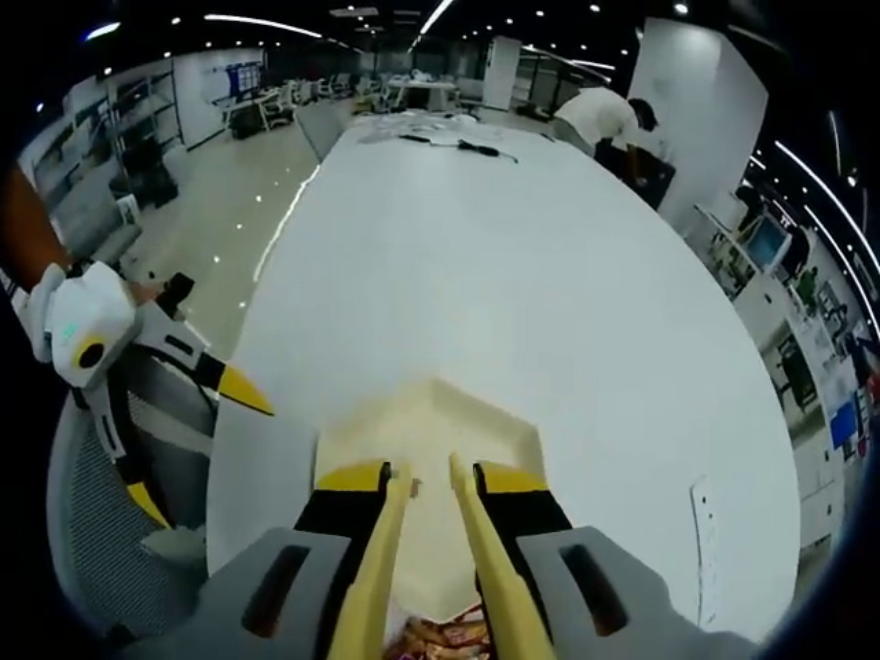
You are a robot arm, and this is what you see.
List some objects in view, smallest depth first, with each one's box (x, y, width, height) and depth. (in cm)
- beige hexagonal tray: [315, 378, 229, 245], 27.6 cm
- gray mesh chair: [296, 102, 48, 60], 73.7 cm

